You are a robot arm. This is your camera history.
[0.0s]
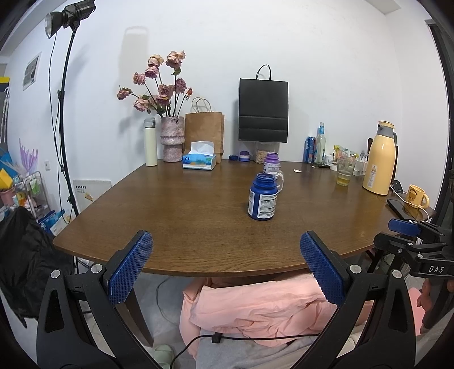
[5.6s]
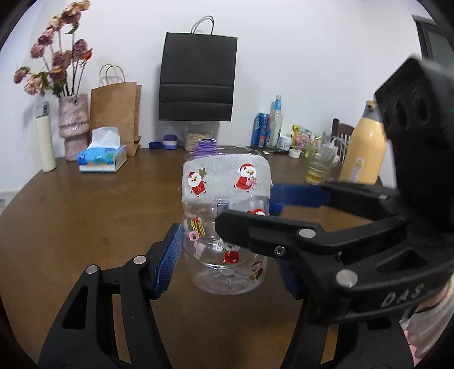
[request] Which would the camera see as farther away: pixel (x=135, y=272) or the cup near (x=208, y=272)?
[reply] the cup near (x=208, y=272)
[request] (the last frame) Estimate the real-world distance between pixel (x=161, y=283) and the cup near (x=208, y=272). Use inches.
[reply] approximately 1.7 in
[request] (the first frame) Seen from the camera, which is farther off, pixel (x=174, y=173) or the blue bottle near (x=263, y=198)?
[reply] pixel (x=174, y=173)
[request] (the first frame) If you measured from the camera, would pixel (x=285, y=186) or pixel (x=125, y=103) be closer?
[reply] pixel (x=285, y=186)
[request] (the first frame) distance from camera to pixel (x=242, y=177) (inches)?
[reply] approximately 26.8 in
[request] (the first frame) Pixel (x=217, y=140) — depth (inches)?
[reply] approximately 34.2 in
